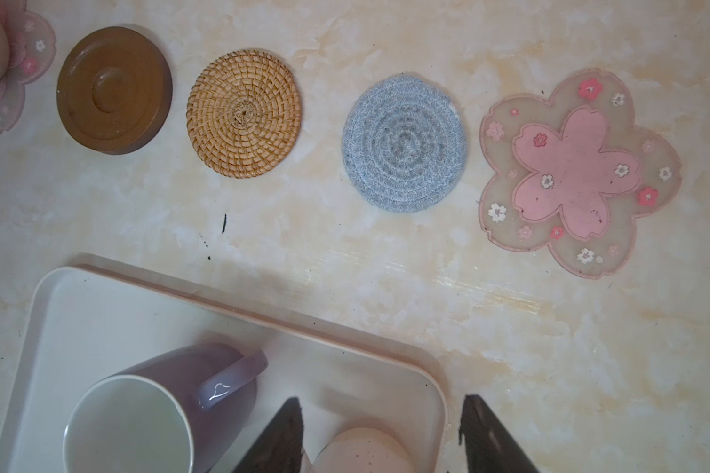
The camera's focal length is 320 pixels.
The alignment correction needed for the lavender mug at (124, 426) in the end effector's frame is 18.3 cm left and 13.0 cm down.
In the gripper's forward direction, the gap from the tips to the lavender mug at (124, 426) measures 8.5 cm.
